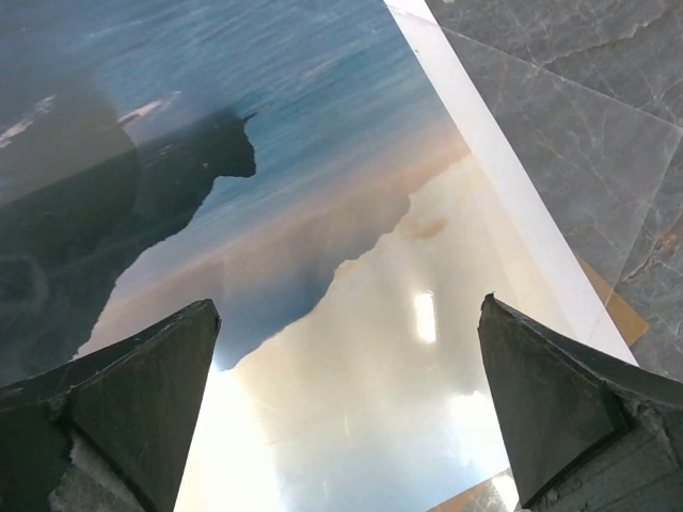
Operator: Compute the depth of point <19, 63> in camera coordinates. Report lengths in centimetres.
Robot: 23.2 centimeters
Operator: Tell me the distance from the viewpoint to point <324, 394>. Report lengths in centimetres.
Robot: 21.2 centimeters
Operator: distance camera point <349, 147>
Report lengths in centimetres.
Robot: 21.7 centimeters
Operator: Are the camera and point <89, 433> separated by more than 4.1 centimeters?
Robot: yes
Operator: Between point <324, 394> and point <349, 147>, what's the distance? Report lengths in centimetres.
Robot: 11.5 centimeters
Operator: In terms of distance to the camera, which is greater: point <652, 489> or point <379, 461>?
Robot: point <379, 461>
